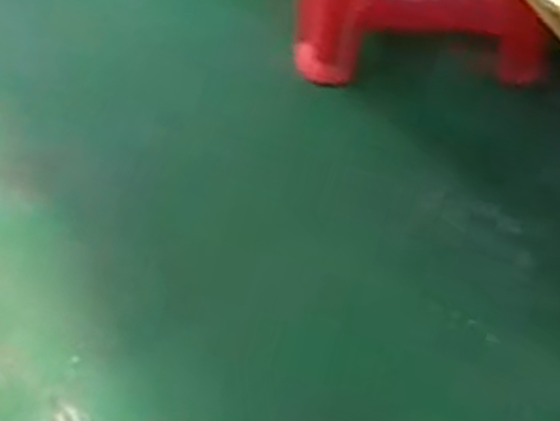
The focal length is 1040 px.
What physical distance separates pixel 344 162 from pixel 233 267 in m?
0.253

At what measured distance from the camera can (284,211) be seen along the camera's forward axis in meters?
1.541

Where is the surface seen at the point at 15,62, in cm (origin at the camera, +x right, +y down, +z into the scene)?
(-42.1, -23.7, 169.5)

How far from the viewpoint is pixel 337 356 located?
4.661ft

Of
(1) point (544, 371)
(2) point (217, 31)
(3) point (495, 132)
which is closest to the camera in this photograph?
(1) point (544, 371)

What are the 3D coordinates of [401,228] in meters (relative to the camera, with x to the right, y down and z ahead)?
(0.179, 0.026, 1.533)

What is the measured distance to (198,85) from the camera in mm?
1695

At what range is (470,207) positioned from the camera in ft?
5.082

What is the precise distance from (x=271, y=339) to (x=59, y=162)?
1.420ft

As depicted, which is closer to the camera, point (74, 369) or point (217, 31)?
point (74, 369)

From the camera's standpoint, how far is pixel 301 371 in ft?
4.616

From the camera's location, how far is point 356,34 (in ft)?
5.111

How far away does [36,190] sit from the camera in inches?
61.26

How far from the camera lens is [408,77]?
1.620 metres

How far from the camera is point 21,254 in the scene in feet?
4.911

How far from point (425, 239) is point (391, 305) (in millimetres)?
122

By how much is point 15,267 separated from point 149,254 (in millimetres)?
184

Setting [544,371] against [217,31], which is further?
[217,31]

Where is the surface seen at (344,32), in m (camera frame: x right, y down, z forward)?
(0.097, -0.265, 1.544)

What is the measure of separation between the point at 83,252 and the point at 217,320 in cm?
21.8

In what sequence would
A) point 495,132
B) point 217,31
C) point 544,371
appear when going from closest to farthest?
point 544,371 → point 495,132 → point 217,31

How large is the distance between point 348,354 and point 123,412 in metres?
0.305

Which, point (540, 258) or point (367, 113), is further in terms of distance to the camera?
point (367, 113)
